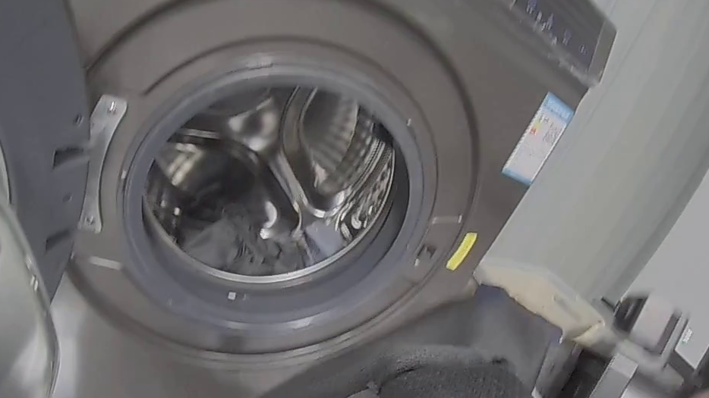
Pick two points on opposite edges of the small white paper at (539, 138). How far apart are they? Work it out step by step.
Physical size ≈ 11.5 cm
Endpoints: (515, 179), (563, 101)
Size in pixels = √((563 - 515)² + (179 - 101)²) = 92 px
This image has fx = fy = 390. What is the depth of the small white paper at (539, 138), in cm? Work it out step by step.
Distance = focal length × physical size / size in pixels = 390 × 11.5 / 92 = 48.8 cm
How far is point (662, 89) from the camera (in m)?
1.383
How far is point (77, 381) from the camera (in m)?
0.386
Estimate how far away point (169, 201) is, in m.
0.650
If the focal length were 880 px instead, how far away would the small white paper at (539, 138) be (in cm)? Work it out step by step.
Distance = focal length × physical size / size in pixels = 880 × 11.5 / 92 = 110.0 cm
